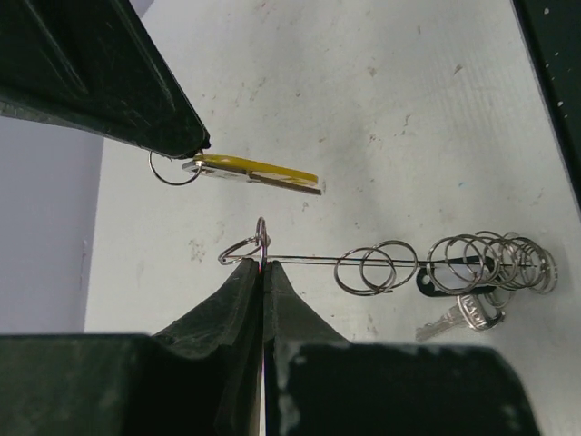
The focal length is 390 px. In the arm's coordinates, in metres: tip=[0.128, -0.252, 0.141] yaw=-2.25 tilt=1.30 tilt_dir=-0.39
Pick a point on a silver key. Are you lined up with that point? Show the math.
Silver key: at (467, 313)
Spot straight below the gripper: (427, 295)
Offset right in the image: about 0.022 m
Offset up in the image: about -0.011 m
Image right, in the arm's axes = (cos(yaw), sin(yaw)) = (cos(-2.25), sin(-2.25)) = (-0.628, -0.778)
Image up, in the arm's axes = (-sin(yaw), cos(yaw)) = (0.778, -0.628)
Move = offset right * image right + offset up * image up = 0.022 * (-0.628, -0.778) + (-0.011) * (0.778, -0.628) = (-0.022, -0.010) m
Target = tip + move = (0.128, -0.252) + (-0.022, -0.010) = (0.106, -0.262) m
Length of the move = sqrt((-0.022)^2 + (-0.010)^2) = 0.024 m
Lined up (within 0.02 m)? 0.024 >= 0.02, so no
